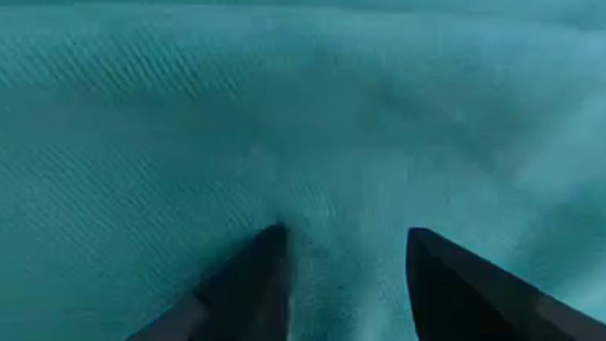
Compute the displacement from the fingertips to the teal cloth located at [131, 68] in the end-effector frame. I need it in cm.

left: 4.4cm, up: 3.9cm, forward: 0.4cm

